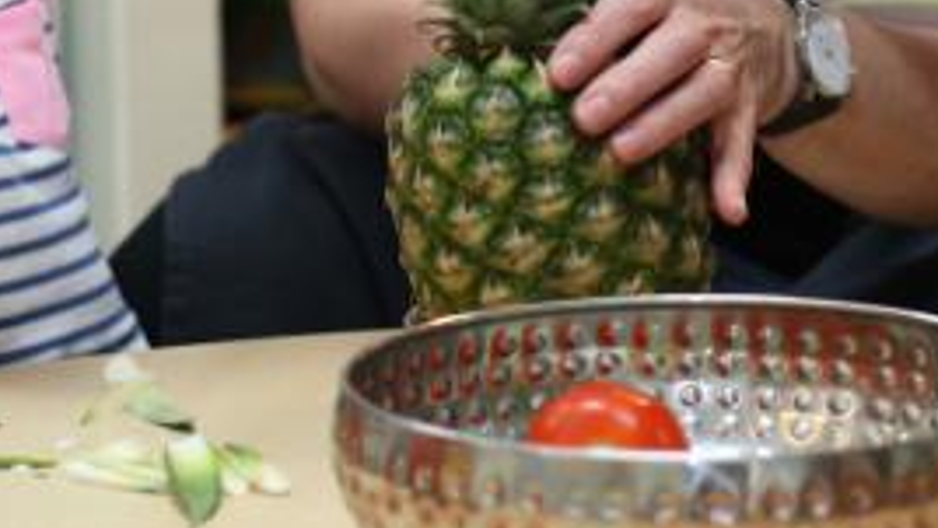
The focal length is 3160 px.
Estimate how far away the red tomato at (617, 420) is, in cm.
118.8
